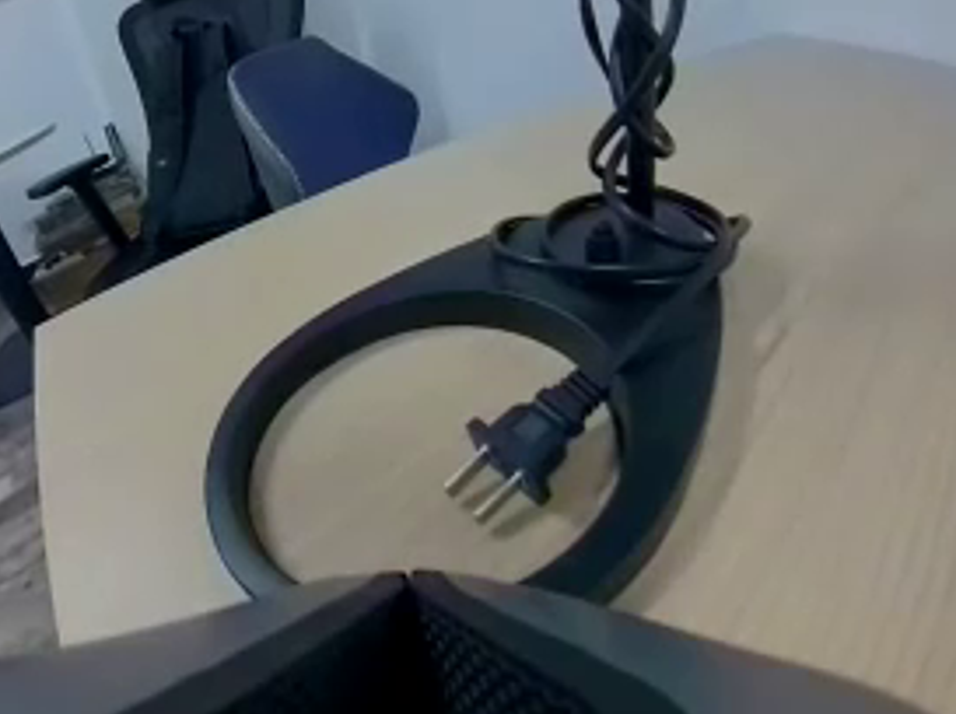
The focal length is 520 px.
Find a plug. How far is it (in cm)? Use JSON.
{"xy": [513, 446], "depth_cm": 14.0}
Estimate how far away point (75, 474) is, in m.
0.179
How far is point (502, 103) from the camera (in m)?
1.281
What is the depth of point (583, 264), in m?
0.192
